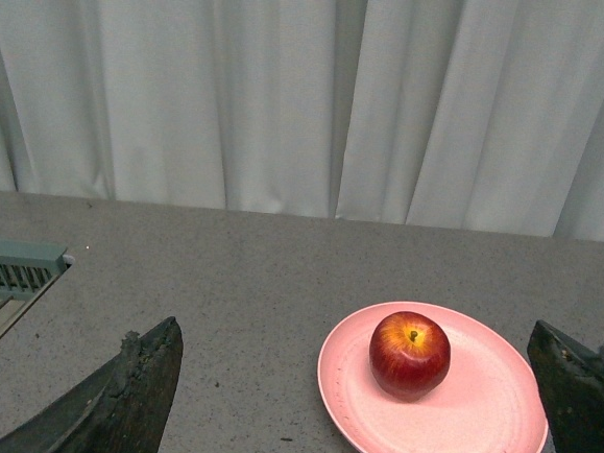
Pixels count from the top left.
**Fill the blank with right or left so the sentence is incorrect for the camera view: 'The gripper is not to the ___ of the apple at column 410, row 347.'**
Left.

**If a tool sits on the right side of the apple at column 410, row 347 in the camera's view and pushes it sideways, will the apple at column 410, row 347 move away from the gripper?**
No.

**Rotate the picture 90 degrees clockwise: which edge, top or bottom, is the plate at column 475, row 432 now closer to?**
Bottom.

